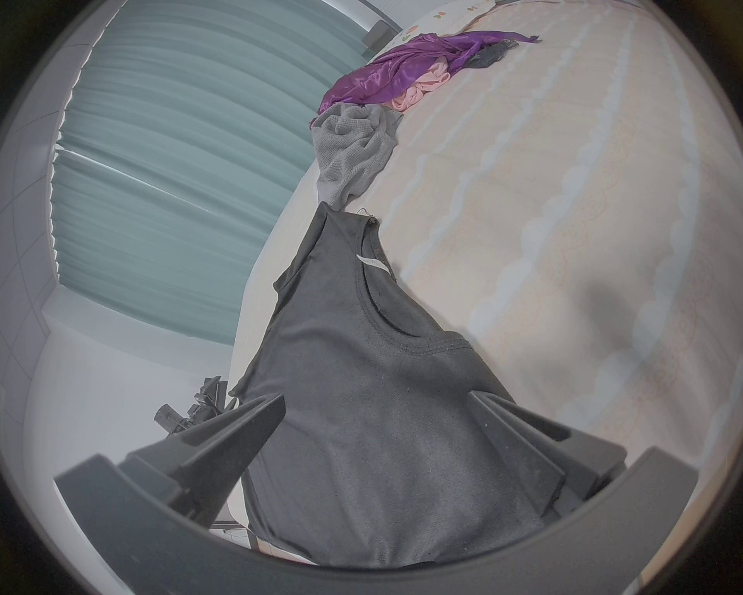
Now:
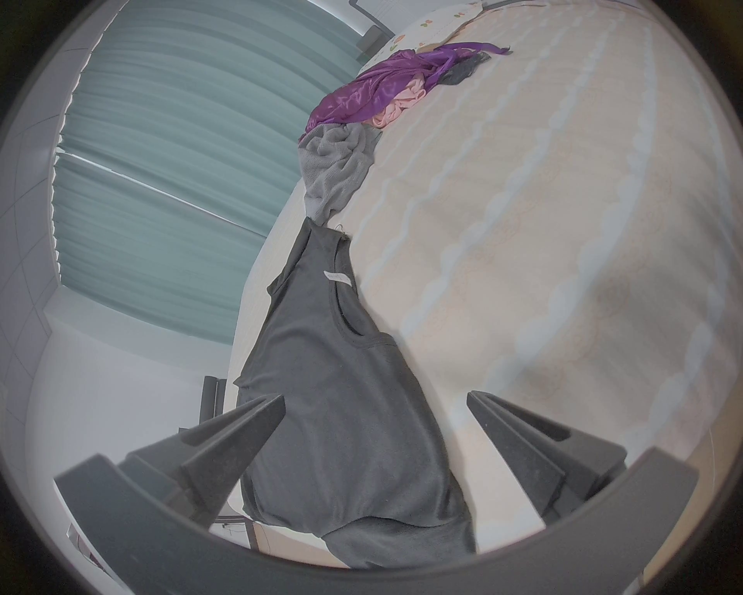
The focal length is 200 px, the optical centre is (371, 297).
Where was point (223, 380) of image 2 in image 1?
[224, 382]
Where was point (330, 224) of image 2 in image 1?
[349, 210]
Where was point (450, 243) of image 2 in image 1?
[527, 218]
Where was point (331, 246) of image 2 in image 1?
[356, 230]
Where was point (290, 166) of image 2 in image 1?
[295, 162]
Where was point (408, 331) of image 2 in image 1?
[482, 329]
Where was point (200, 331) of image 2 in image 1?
[201, 332]
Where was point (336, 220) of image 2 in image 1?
[356, 205]
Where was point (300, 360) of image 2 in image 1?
[318, 368]
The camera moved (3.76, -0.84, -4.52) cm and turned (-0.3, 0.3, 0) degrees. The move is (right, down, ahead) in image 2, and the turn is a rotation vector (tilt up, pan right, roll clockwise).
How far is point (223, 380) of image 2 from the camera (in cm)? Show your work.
Match in image 1: (224, 382)
Lens distortion: too large to triangulate
Estimated depth ≈ 192.6 cm
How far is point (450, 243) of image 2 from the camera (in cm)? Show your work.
Match in image 1: (527, 218)
Lens distortion: too large to triangulate
Estimated depth ≈ 14.9 cm
